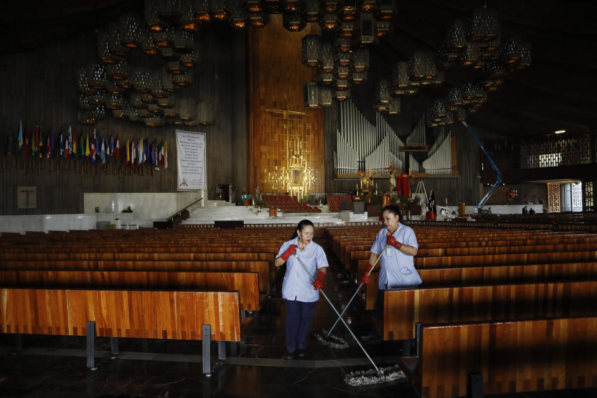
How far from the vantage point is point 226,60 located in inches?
812

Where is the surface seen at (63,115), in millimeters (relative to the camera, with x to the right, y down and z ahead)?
(-9432, -3336, 15234)

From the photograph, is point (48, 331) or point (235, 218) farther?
point (235, 218)

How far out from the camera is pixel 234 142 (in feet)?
68.0

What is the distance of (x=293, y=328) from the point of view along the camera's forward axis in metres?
2.95

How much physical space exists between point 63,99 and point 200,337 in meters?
16.2

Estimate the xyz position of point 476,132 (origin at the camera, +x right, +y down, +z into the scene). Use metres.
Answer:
(10.65, -3.97, 22.75)

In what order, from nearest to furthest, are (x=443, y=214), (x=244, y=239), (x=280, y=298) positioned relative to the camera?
(x=280, y=298) → (x=244, y=239) → (x=443, y=214)

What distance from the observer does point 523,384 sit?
5.85 ft

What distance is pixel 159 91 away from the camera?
1388 centimetres

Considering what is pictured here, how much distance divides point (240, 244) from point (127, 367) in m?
2.77

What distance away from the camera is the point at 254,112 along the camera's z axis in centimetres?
1997

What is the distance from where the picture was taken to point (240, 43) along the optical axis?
67.0 ft

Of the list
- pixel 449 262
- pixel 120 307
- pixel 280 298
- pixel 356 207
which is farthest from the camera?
pixel 356 207

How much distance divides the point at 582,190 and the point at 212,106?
63.8 ft

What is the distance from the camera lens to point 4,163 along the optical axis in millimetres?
13648

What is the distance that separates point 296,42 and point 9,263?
19701 mm

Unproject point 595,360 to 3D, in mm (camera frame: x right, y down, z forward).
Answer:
(1423, 774, 1817)

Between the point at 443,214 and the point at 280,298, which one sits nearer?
the point at 280,298

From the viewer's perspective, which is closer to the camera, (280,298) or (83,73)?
(280,298)

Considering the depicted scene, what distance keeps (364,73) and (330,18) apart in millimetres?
4024

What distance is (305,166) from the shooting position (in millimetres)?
20750

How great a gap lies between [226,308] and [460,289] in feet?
5.11
